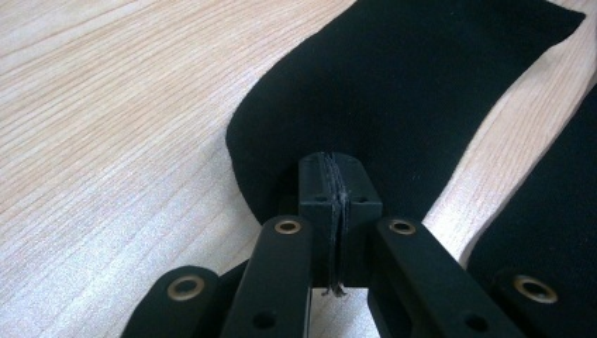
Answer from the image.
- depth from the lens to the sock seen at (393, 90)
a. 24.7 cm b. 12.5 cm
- b. 12.5 cm
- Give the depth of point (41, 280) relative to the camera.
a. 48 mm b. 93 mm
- b. 93 mm
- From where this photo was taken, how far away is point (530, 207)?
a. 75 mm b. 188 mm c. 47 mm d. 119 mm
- d. 119 mm
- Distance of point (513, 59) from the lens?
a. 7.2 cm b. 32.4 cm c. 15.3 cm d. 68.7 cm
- c. 15.3 cm
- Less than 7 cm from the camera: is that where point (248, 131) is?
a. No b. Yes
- a. No
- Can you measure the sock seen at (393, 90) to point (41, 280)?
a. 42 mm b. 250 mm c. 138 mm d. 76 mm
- c. 138 mm
